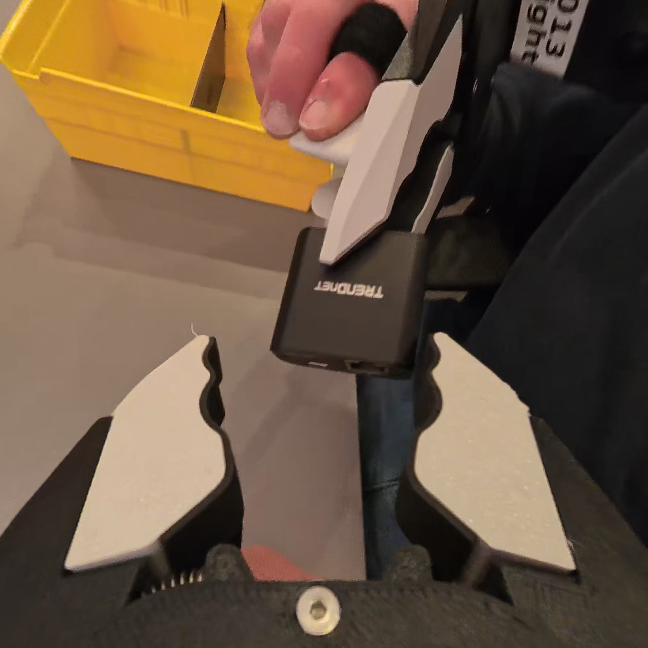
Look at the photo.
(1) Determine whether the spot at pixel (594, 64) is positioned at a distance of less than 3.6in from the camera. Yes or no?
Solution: no
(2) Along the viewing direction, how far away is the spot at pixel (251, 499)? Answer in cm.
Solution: Roughly 29.9cm.
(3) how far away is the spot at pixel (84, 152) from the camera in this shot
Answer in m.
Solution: Looks like 0.397m.
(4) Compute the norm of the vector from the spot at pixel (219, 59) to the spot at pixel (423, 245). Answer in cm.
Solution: Around 46.5cm, point to point.
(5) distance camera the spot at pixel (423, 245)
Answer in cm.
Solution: The depth is 13.4cm.
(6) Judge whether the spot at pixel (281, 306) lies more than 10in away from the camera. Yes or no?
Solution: no
